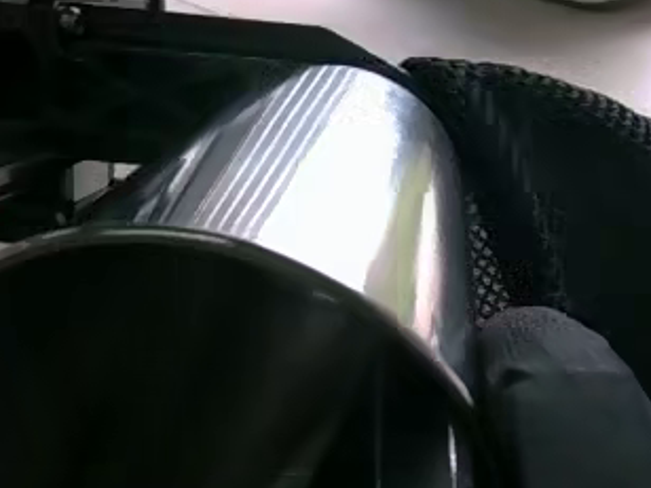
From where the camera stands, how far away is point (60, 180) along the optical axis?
15.3 cm

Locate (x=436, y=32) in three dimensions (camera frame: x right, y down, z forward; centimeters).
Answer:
(6.1, -11.4, 46.0)

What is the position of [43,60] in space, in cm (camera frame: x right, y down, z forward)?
(-4.8, -3.1, 14.9)

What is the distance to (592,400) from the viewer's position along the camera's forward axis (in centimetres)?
6.5

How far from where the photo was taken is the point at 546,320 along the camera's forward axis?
0.08 m

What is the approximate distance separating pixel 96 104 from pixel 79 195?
1.7cm

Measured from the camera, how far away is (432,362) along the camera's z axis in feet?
0.21

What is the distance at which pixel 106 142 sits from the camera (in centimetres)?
15.4

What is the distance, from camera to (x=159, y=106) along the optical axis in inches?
5.99

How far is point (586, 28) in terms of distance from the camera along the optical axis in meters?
0.45

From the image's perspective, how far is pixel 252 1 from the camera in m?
0.55

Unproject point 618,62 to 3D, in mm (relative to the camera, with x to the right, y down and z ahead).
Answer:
(142, -88, 403)

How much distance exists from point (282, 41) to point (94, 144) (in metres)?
0.04

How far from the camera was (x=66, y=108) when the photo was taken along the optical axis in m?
0.15
